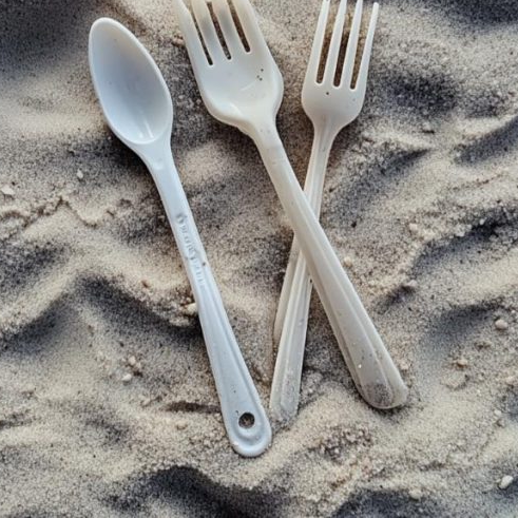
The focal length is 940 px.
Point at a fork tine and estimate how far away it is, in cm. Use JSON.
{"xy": [319, 39], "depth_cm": 34.2}
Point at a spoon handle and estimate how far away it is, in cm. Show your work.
Position in the image: (213, 323)
Edges: (161, 158), (256, 455)
Span in the image = √((256 − 161)² + (455 − 158)²) = 312 px
Physical span ≈ 10.6 cm
Depth = focal length × physical span ÷ span in the image = 940 × 10.6 ÷ 312 = 31.9 cm
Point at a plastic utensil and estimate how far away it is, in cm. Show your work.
Position in the image: (150, 140)
Edges: (104, 17), (256, 455)
Span in the image = √((256 − 104)² + (455 − 17)²) = 464 px
Physical span ≈ 16.5 cm
Depth = focal length × physical span ÷ span in the image = 940 × 16.5 ÷ 464 = 33.4 cm
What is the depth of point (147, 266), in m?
0.33
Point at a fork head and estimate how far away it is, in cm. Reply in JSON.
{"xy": [230, 58], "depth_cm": 34.3}
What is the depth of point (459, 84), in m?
0.34
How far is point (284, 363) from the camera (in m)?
0.33
